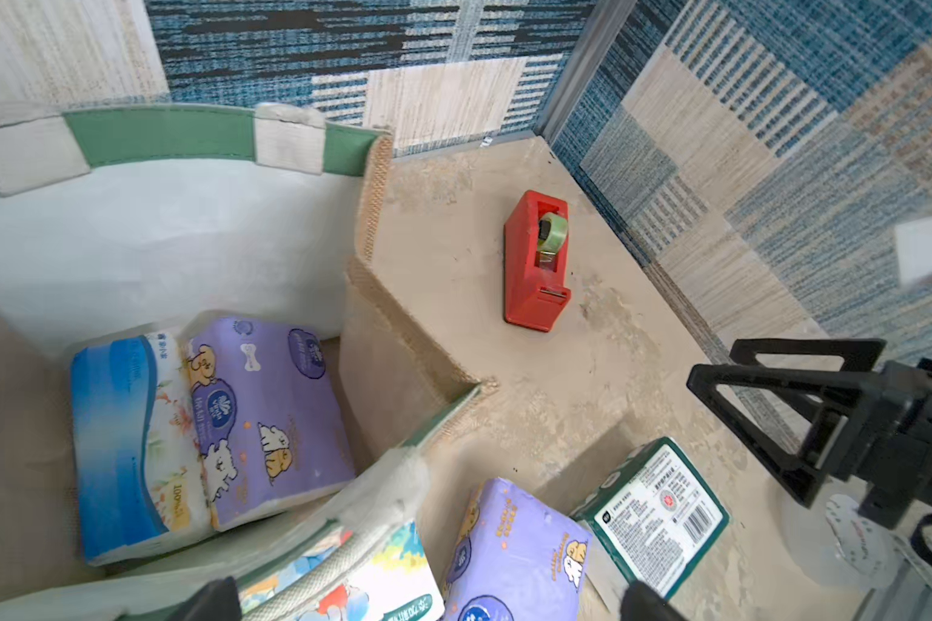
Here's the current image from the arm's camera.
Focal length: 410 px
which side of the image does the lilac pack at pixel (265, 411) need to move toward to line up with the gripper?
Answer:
right
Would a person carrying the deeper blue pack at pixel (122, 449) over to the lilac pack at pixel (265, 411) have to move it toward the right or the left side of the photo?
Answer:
right
